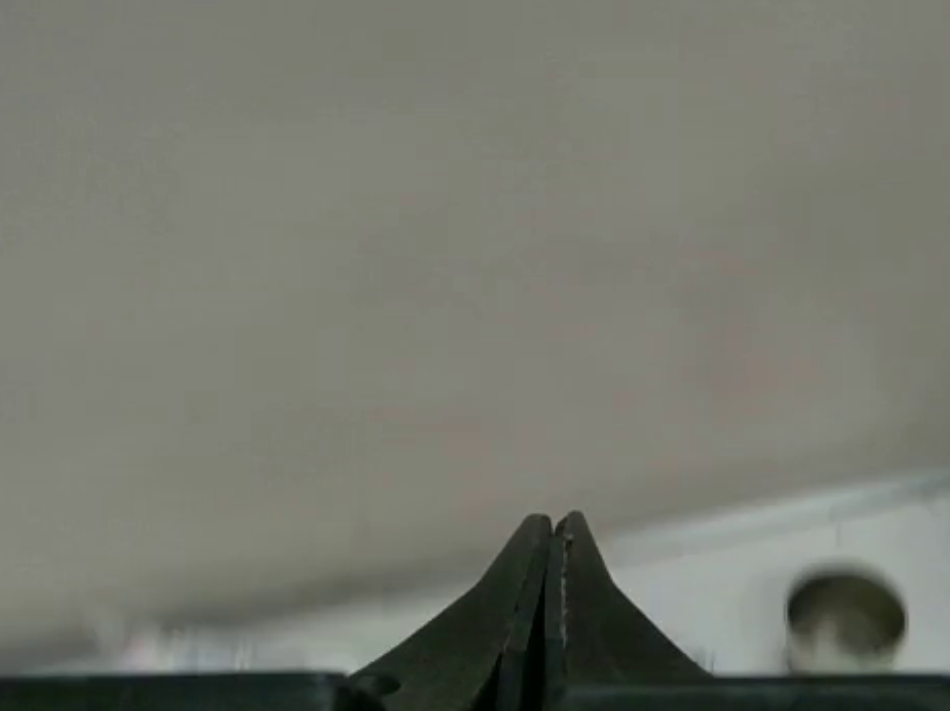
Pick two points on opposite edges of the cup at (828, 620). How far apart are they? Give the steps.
Physical span ≈ 7.2 cm
Edge pixels: (786, 620), (905, 620)
Span in pixels = 905 - 786 = 119 px
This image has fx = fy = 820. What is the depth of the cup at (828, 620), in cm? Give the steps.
Depth = focal length * physical span / span in pixels = 820 * 7.2 / 119 = 49.6 cm
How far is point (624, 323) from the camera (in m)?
0.557
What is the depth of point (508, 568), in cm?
11.6
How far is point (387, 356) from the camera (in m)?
0.546
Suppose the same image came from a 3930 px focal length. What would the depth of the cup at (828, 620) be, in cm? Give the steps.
Depth = focal length * physical span / span in pixels = 3930 * 7.2 / 119 = 237.8 cm
